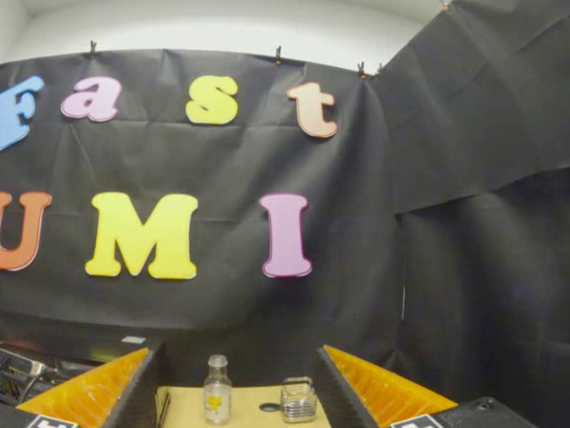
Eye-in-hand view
Between point (163, 184) and point (333, 73), the one lying at greater depth is point (333, 73).
Measured in 3D, the distance from point (333, 73) to point (306, 177) is seven hundred millimetres.
The camera sees point (186, 33) at a depth of one thousand seven hundred fifty-nine millimetres.
Subtracting the depth of point (63, 310) from that of point (306, 177) gives three hundred eighty-six millimetres.
From where the picture was taken, point (330, 203) is about one thousand one hundred seventy-four millimetres away.
